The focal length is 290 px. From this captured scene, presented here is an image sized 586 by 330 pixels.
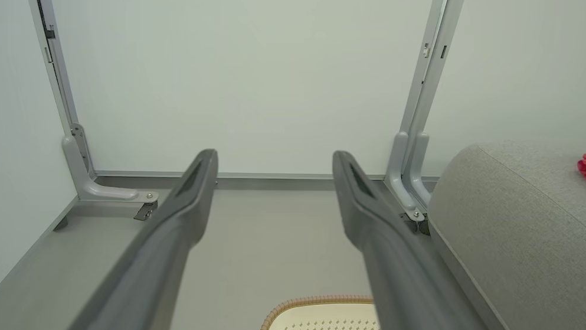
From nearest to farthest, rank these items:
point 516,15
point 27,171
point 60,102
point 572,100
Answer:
1. point 27,171
2. point 60,102
3. point 516,15
4. point 572,100

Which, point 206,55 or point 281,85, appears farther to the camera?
point 281,85

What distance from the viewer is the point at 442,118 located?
0.90 m

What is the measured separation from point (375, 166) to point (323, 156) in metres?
0.18

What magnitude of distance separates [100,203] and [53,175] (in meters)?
0.16

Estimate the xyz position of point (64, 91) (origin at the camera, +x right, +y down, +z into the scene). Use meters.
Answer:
(-0.607, -0.194, 0.690)

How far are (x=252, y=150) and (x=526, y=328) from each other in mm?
699

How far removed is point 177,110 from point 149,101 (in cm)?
7.8

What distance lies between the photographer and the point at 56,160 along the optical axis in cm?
63.7

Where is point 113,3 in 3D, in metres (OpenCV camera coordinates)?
(-0.430, -0.388, 0.622)

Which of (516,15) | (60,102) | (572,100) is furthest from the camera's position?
(572,100)

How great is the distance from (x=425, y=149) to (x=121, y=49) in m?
0.92

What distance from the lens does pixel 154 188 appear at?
92.0 cm

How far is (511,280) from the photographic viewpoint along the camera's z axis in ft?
1.68

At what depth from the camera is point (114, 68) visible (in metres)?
0.70

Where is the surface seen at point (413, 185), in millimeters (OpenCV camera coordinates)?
(377, 63, 949)

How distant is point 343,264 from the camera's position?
0.75 metres

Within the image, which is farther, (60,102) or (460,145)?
(460,145)

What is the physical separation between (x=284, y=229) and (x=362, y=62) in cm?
51.1

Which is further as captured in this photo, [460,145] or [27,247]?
[460,145]

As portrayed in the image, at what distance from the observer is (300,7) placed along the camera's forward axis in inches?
27.29

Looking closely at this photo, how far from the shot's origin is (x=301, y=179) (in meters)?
1.05

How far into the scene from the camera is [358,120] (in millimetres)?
874
